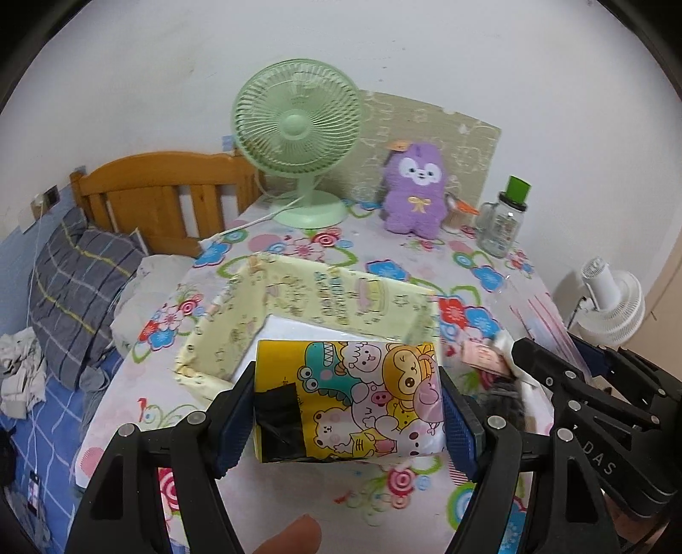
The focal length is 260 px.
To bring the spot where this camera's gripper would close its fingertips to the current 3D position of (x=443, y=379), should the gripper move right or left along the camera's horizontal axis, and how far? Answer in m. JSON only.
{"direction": "right", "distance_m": 0.041}

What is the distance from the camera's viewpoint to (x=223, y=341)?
219 millimetres

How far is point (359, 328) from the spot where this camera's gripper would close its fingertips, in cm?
16.7

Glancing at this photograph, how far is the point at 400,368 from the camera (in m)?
0.097

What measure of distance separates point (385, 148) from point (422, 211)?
190 millimetres

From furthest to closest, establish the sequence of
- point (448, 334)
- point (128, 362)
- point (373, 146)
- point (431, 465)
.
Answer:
1. point (373, 146)
2. point (448, 334)
3. point (128, 362)
4. point (431, 465)

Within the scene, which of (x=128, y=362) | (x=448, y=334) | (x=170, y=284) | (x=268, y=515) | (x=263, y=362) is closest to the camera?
(x=263, y=362)

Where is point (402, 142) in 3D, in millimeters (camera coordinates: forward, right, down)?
(505, 132, -348)

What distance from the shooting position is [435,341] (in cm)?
20.7

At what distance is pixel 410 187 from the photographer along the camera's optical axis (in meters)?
0.488

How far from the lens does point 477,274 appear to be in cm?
46.4

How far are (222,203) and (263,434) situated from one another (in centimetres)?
74.2

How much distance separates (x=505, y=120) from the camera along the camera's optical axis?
16.84 inches

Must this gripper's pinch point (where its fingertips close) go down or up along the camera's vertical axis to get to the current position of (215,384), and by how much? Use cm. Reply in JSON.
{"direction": "down", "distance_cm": 2.3}

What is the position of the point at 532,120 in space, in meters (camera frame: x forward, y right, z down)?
(0.402, 0.462, -0.435)

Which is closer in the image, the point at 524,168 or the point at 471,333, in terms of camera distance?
the point at 471,333

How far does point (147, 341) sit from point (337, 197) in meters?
0.492

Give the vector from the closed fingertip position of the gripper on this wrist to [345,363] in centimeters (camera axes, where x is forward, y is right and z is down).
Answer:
(-3.3, 0.1, -1.0)

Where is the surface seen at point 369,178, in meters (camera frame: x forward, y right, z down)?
(0.598, 0.063, -0.295)

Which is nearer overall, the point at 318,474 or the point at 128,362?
the point at 318,474

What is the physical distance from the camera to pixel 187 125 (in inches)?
19.83

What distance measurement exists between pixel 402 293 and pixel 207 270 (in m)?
0.310

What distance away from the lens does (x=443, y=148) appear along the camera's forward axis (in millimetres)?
516

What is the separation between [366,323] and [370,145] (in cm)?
46.3

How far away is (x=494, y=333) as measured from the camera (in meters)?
0.354

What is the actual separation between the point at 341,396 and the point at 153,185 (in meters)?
0.879

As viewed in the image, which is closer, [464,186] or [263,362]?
[263,362]
